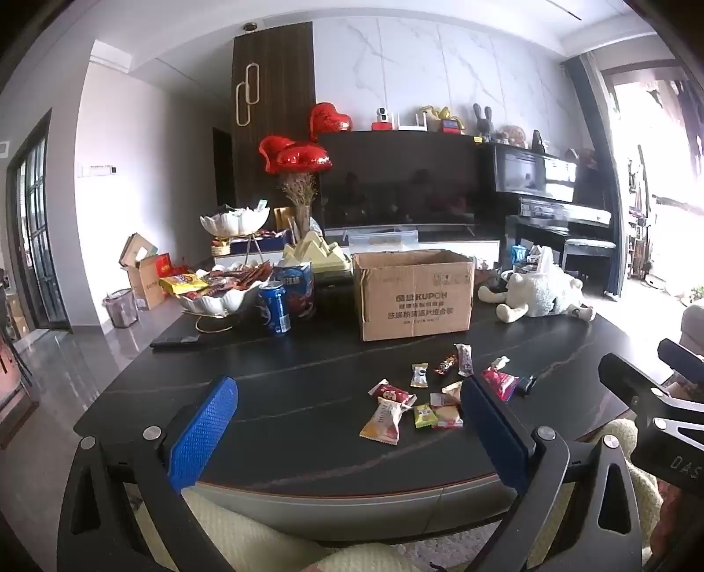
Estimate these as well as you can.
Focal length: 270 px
Where along the depth axis is the snacks at column 424, row 418, counting from the camera? Round it. Answer: roughly 33 cm
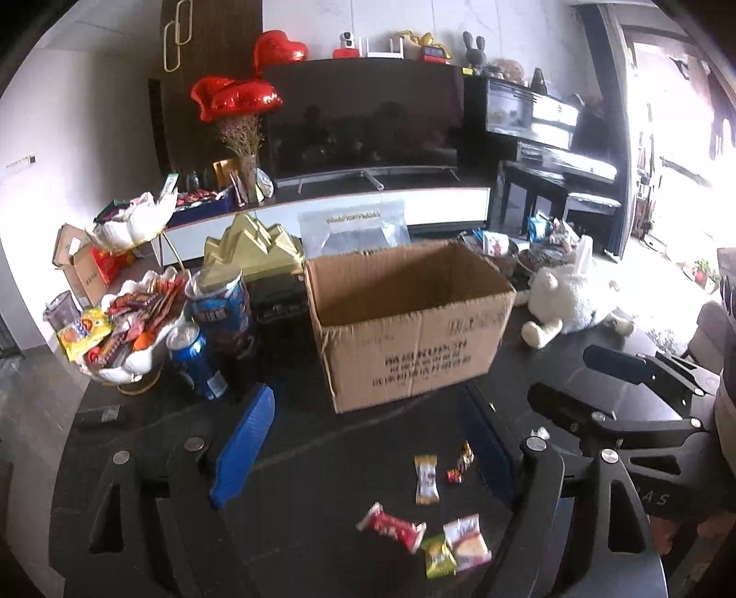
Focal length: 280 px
Where along the depth axis is the blue tub at column 221, row 308, counting from the camera? Round it. Answer: roughly 37 cm
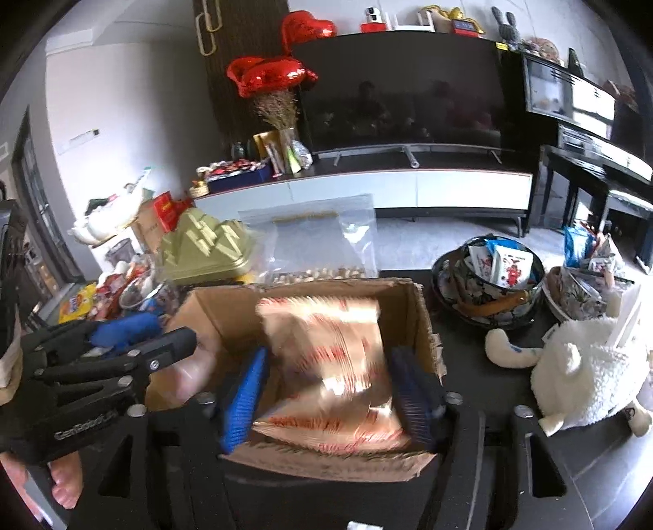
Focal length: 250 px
Where along the depth axis is the spot at column 430, row 333, counting from the camera? Round it. Answer: roughly 16 cm
